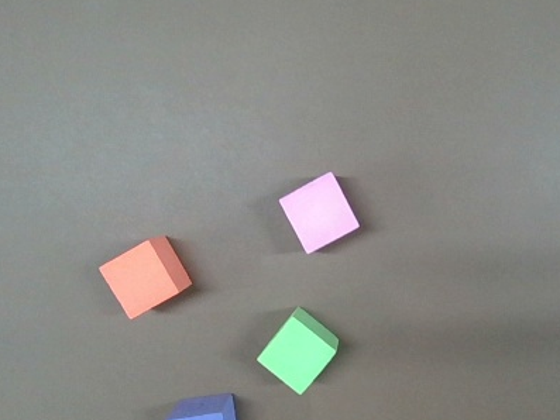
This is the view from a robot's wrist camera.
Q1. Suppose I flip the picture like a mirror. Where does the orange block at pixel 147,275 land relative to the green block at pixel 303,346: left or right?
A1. right

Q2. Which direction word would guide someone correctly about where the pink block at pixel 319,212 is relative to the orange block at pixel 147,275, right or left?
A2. right

